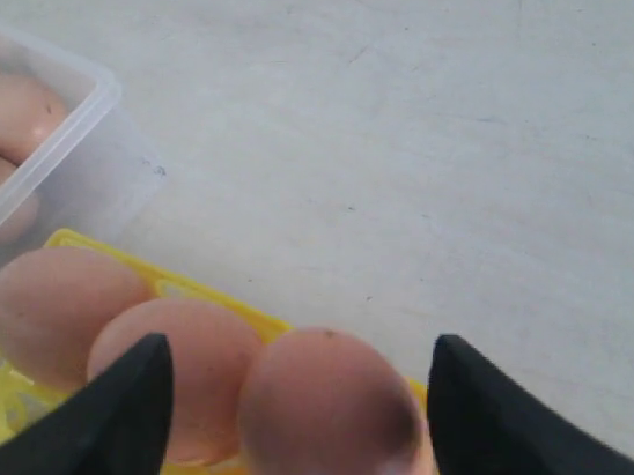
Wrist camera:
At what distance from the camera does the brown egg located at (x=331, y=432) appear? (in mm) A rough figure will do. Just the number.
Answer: 108
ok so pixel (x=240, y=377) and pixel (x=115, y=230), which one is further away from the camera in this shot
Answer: pixel (x=115, y=230)
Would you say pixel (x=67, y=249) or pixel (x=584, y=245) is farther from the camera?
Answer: pixel (x=584, y=245)
